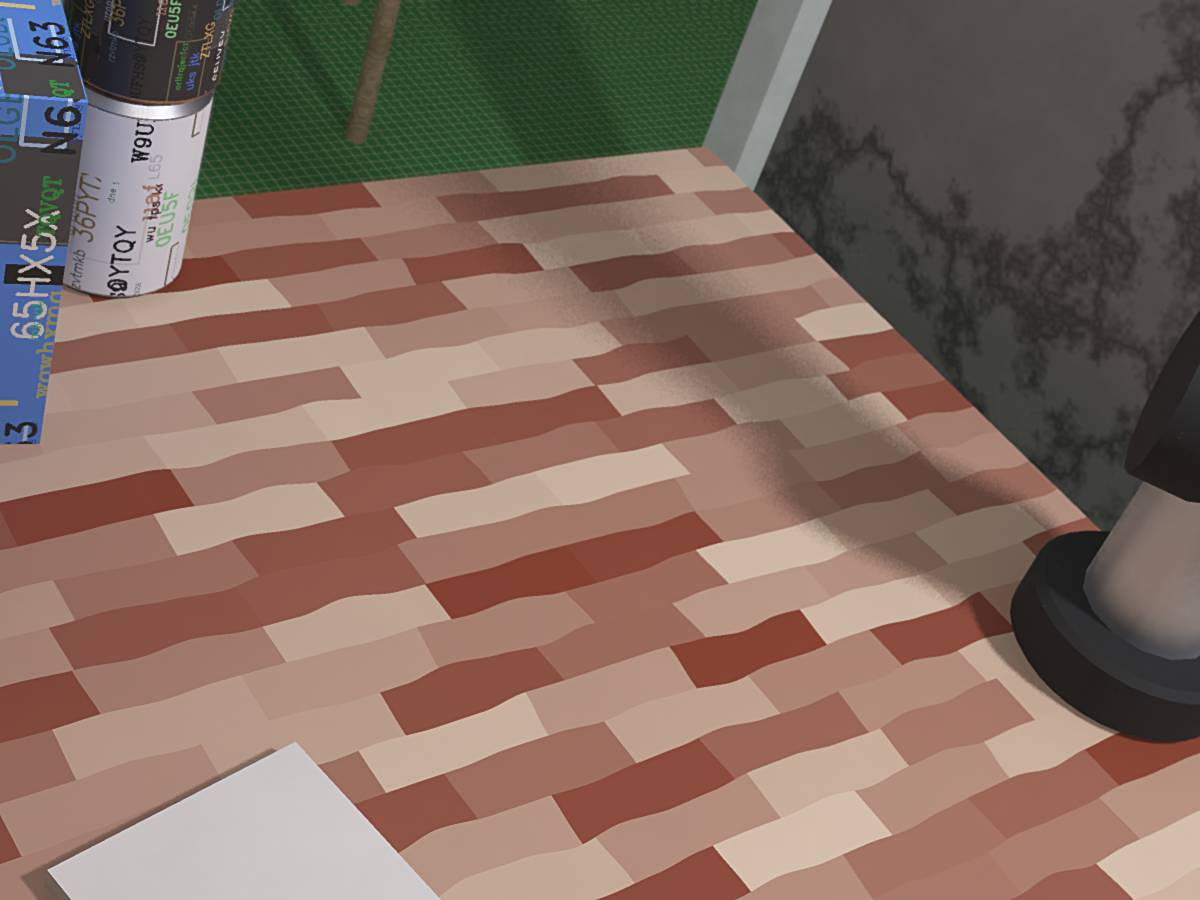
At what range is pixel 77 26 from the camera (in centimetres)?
81.2

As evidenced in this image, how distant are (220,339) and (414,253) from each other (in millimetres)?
145

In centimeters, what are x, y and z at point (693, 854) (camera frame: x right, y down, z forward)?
(3.8, 16.3, 74.0)

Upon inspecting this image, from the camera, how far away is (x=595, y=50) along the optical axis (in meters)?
2.827

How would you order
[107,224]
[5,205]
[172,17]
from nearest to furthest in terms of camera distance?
1. [5,205]
2. [172,17]
3. [107,224]

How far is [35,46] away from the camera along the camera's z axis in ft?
2.349

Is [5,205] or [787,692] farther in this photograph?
[787,692]

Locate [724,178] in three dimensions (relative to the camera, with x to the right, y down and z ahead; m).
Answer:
(0.079, -0.173, 1.168)

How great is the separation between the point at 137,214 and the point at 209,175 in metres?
1.443

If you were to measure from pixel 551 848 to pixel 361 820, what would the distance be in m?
0.078

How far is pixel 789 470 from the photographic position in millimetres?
954

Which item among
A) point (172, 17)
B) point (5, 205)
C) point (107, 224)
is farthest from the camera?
point (107, 224)

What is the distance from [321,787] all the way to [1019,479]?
47.3 centimetres

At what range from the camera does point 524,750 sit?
0.755 m

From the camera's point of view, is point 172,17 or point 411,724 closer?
point 411,724

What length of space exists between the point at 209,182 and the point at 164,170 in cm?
143.9

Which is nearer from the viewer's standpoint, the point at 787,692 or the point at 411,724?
the point at 411,724

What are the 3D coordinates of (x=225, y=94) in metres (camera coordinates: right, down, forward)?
(-0.492, -0.467, 2.416)

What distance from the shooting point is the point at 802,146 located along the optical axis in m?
1.230

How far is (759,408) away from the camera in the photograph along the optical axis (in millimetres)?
989

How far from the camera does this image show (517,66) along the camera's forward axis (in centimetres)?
271.3

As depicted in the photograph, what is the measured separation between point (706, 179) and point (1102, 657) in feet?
1.435

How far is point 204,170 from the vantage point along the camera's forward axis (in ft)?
7.443
